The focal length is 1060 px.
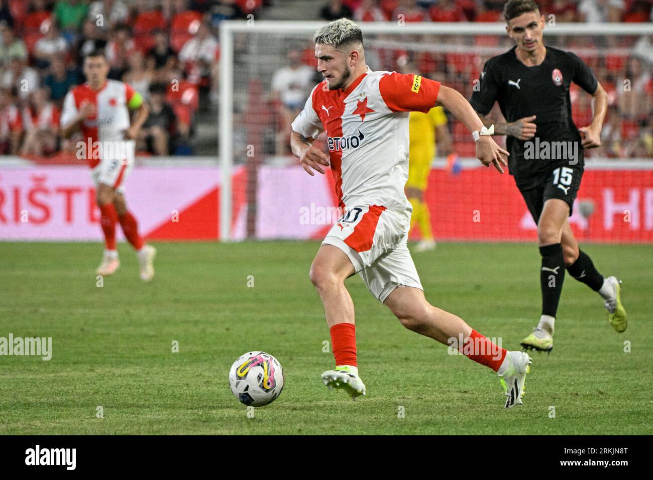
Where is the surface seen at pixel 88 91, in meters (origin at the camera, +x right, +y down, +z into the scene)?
(-2.88, -1.80, 12.84)

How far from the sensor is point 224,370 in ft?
22.7

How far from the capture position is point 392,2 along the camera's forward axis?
21.9m

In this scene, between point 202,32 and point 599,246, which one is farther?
point 202,32

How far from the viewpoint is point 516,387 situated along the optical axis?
223 inches

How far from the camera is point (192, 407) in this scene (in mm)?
5672

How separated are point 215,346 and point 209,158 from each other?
10736 mm

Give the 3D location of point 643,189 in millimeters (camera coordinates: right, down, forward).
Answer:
(5124, -824, 17141)

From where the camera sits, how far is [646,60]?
1812cm

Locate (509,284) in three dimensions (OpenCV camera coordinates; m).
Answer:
(2.10, 0.51, 12.16)

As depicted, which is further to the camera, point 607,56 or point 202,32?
point 202,32

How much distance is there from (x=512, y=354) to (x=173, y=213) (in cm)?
1284

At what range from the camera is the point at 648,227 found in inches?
675

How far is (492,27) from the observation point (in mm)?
17188

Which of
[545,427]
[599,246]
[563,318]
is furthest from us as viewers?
[599,246]

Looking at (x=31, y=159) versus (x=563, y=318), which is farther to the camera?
(x=31, y=159)

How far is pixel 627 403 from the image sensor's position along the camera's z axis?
5793mm

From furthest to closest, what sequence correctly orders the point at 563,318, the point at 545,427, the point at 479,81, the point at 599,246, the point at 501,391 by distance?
the point at 599,246 → the point at 563,318 → the point at 479,81 → the point at 501,391 → the point at 545,427

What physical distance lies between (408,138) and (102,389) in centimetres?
230

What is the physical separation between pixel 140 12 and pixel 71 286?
12.2m

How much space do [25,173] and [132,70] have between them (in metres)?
3.93

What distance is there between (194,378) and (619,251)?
10773 millimetres

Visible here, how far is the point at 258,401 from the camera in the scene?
561 cm
